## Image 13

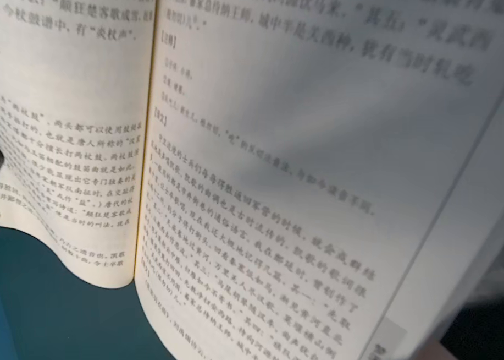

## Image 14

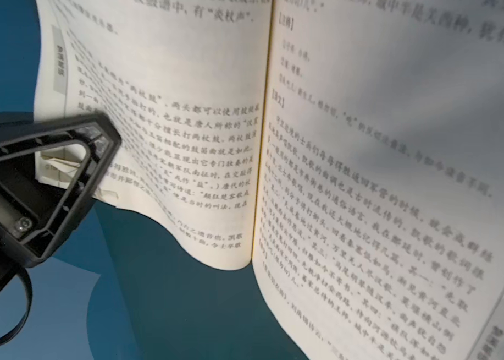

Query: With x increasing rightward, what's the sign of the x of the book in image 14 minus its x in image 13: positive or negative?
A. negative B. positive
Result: B
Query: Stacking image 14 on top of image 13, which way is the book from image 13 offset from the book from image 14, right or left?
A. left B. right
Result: A
